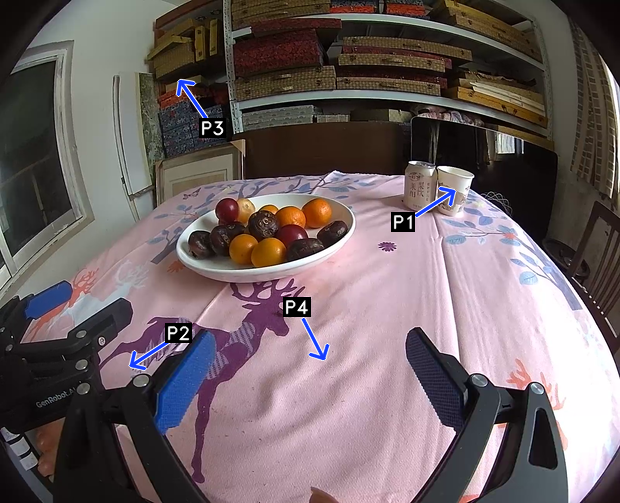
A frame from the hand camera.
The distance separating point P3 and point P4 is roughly 177.3 cm.
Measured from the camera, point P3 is 104.1 cm away.
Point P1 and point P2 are 52.7 cm apart.
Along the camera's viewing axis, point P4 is 18.5 cm out.
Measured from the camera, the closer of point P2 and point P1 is point P2.
